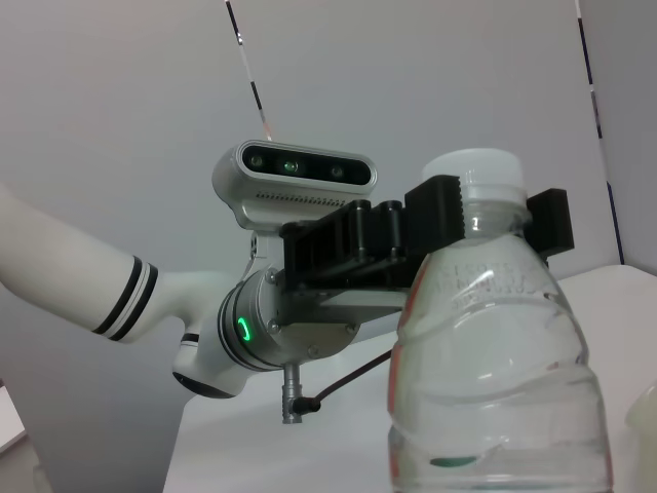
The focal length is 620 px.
Please tell me whether the point at column 106, row 66 or the point at column 263, row 160 is farther from the camera.
The point at column 106, row 66.

What depth would a depth sensor at the camera report for the point at column 348, row 55, in meters?
0.731 m.

How far into the scene is the point at column 575, row 218, counting from the camera, in meters?
0.812 m.

For the log: distance between the point at column 348, row 55 and the point at column 615, row 293, in meters?
0.423 m.

i need the depth for the point at column 615, row 293
In meters, please.
0.747 m.

Tell me the distance from the viewpoint to the point at column 270, row 408. In meters, please.
0.705 m.

What's the distance from my viewpoint to the point at column 389, row 85, in meters?
0.745 m.

